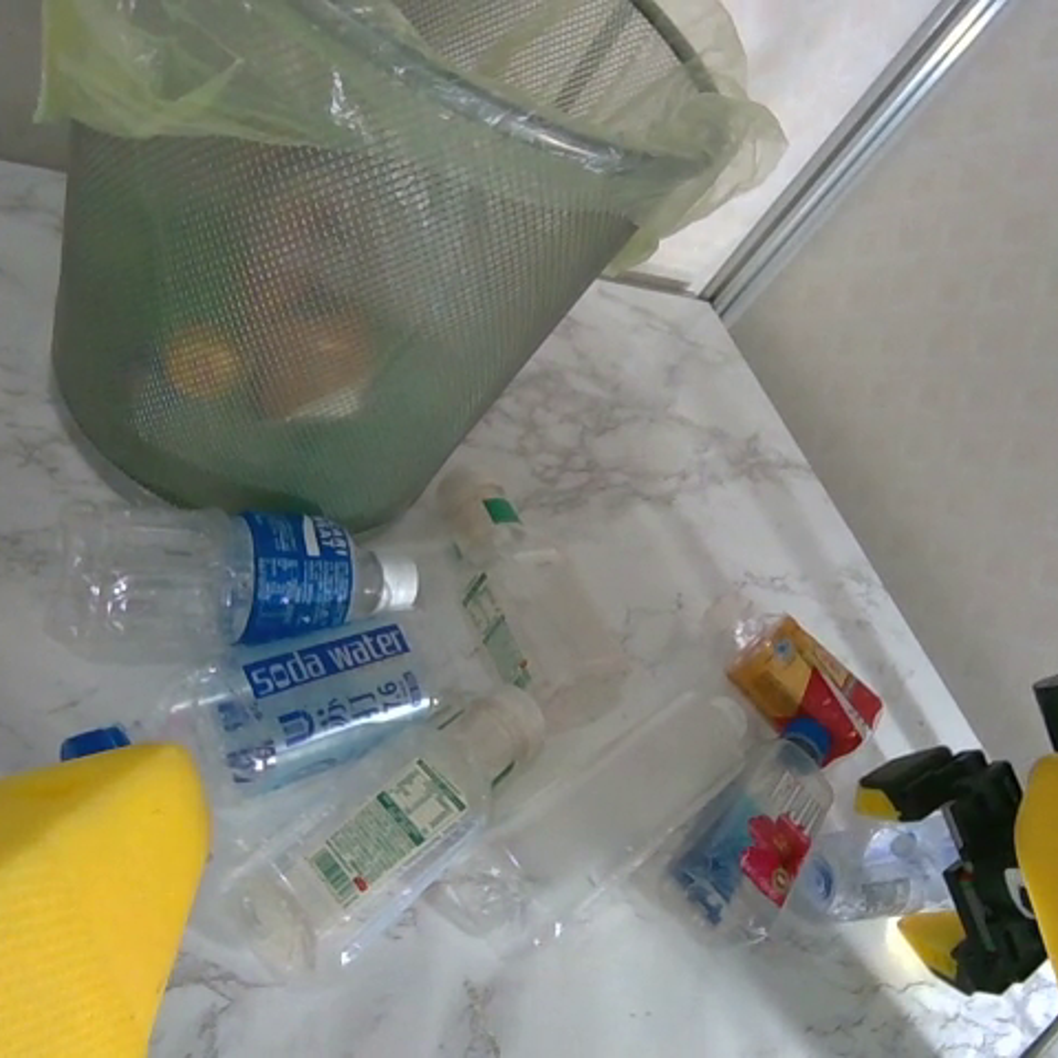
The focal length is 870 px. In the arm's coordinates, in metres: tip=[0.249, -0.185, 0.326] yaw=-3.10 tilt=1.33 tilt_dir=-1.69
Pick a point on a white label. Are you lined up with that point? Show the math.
White label: pixel (375, 827)
Where the gripper would land if lowered vertically: below the picture
Gap right in the picture: about 0.053 m
Gap up in the picture: about 0.105 m
Picture right, in the arm's axes = (cos(yaw), sin(yaw)) = (cos(-3.10), sin(-3.10)) = (-0.999, -0.042)
Picture up, in the arm's axes = (-sin(yaw), cos(yaw)) = (0.042, -0.999)
Move = gap right * picture right + gap up * picture up = 0.053 * (-0.999, -0.042) + 0.105 * (0.042, -0.999) = (-0.049, -0.107) m
New position = tip + move = (0.249, -0.185) + (-0.049, -0.107) = (0.200, -0.292) m
Distance to move = sqrt((-0.049)^2 + (-0.107)^2) = 0.118 m
Lined up (within 0.02 m)? 0.118 >= 0.02, so no
